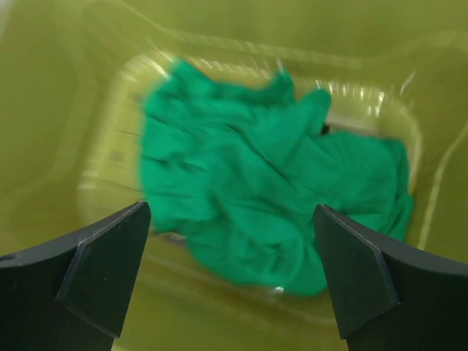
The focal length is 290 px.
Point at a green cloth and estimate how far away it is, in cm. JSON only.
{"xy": [239, 166], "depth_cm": 26.9}
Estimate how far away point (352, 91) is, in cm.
29.6
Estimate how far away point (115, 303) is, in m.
0.109
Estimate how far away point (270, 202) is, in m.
0.270
